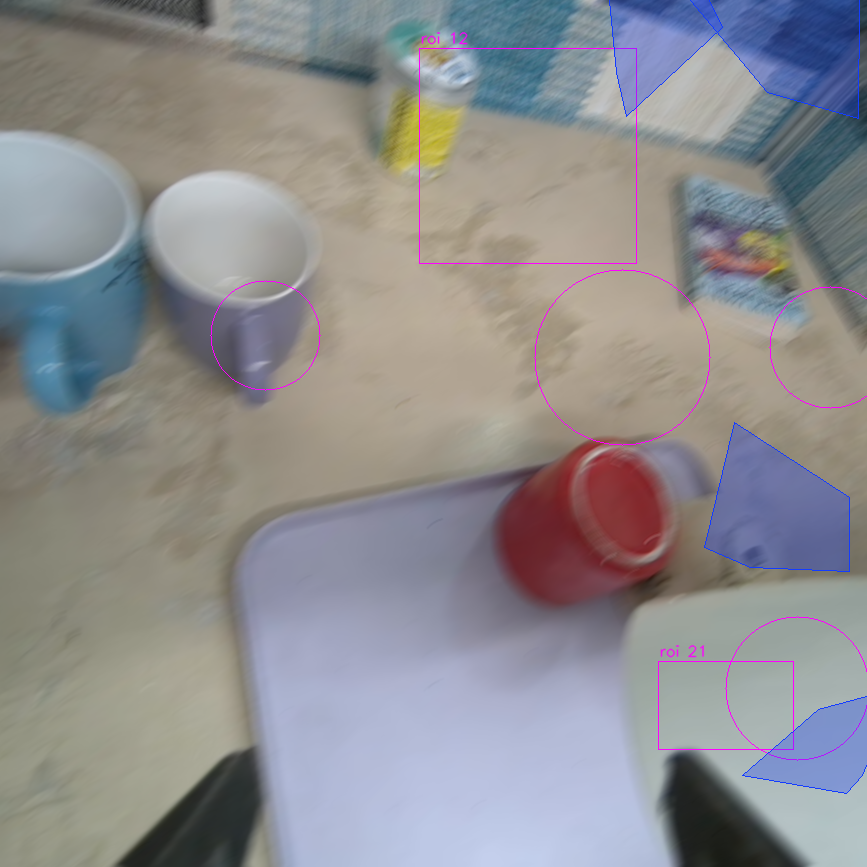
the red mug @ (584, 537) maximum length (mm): 115
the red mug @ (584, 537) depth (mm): 287
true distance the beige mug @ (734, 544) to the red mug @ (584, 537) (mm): 106
